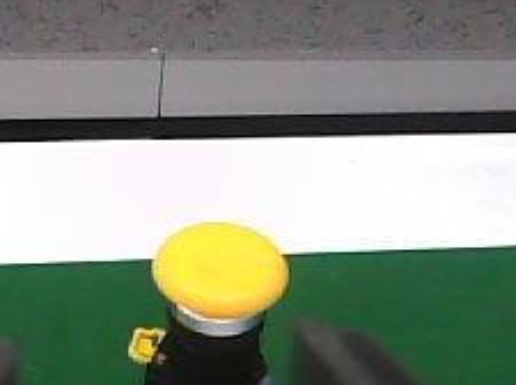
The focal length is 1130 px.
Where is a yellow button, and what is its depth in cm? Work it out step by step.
Location: (221, 269)
Edges: (154, 270), (287, 270)
Size in the image = 287 - 154 = 133 px
Real size ~ 3.8 cm
Distance = focal length * real size / size in the image = 1130 * 3.8 / 133 = 32.3 cm
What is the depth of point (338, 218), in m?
0.572
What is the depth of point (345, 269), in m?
0.434
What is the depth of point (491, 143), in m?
0.632
